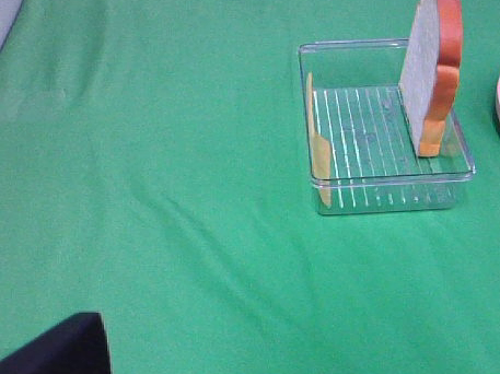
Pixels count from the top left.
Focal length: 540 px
Query: The bread slice at <432, 56> within 22 centimeters of the fingers' ends? Reply YES or NO.
Result: NO
